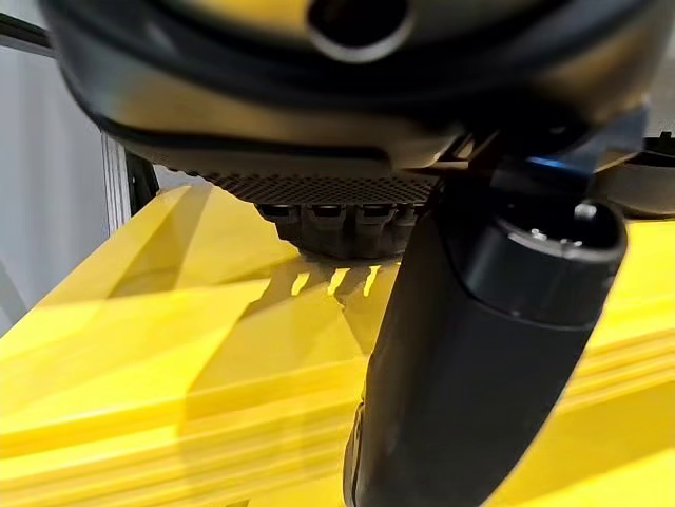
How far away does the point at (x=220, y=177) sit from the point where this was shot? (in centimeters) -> Around 7.4 cm
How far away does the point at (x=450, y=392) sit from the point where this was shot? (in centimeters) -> Around 7.2 cm
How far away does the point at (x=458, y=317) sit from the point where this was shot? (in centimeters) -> Around 6.5 cm
